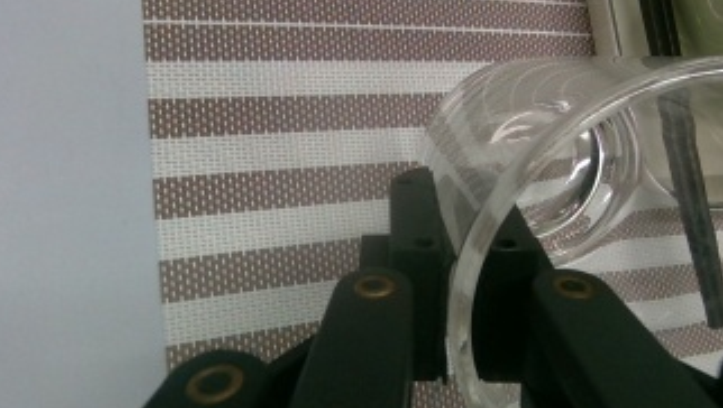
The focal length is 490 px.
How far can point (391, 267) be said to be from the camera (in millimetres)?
82

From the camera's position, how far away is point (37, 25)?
13.4 cm

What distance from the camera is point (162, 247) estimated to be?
0.136m

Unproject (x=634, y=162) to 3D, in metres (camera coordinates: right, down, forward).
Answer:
(0.101, -0.015, 0.172)

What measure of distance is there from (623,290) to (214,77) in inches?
6.18

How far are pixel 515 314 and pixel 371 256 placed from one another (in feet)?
0.090

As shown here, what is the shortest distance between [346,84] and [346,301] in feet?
0.316

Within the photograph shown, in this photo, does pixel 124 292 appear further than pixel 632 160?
No

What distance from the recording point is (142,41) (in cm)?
14.0

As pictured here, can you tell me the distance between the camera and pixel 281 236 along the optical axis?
14.4 cm

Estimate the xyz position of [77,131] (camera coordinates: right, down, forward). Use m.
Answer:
(-0.076, -0.020, 0.134)

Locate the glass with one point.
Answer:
(593,162)

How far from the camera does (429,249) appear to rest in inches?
3.17

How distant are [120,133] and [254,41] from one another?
4.7 centimetres

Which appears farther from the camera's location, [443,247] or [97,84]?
[97,84]

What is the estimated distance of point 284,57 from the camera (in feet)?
0.491

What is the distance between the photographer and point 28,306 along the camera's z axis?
12.8 centimetres

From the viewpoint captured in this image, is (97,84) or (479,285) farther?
(97,84)
